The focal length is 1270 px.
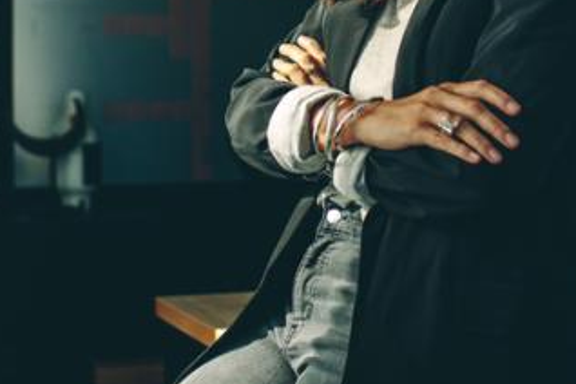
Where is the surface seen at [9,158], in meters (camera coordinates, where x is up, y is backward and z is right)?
(0.12, -4.45, -0.98)

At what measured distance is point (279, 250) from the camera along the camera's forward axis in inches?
57.6

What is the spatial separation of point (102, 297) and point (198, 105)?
31.6 inches

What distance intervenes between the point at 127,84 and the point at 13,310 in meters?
0.91

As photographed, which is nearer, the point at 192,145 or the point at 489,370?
the point at 489,370

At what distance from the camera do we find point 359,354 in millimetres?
1232

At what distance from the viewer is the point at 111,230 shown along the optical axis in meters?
4.34

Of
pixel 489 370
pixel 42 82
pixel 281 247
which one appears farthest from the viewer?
pixel 42 82

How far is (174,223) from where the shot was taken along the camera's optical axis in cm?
444

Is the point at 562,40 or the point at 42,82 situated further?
the point at 42,82

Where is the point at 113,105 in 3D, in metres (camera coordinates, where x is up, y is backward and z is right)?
(0.31, -4.57, -0.63)

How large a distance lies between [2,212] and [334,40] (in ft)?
10.1

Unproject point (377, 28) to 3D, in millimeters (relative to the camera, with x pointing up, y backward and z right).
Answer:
(192, -1480, 105)

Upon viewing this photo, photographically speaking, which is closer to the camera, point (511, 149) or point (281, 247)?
point (511, 149)

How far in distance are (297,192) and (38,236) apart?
0.92 m

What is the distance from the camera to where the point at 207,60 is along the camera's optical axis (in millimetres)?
4669

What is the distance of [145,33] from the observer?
459cm

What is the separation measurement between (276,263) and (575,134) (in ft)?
1.25

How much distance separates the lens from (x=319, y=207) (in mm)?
1462

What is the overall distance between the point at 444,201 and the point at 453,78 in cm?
15

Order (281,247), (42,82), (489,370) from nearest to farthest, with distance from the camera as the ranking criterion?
(489,370), (281,247), (42,82)

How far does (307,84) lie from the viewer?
1543 millimetres

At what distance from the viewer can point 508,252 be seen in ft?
3.95
